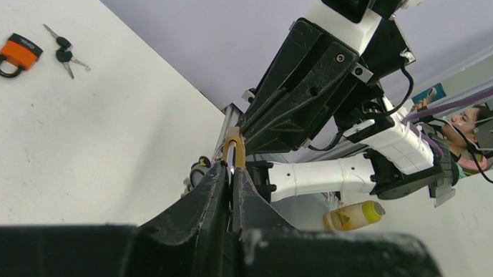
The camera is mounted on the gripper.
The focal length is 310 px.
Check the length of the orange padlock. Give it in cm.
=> 7.0
